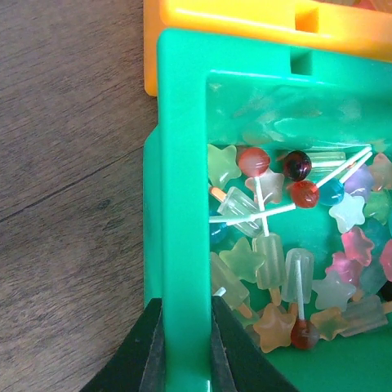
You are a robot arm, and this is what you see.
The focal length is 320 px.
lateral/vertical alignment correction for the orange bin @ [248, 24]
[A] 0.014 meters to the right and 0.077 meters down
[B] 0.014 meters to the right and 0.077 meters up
B
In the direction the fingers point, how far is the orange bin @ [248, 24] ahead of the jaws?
0.016 meters
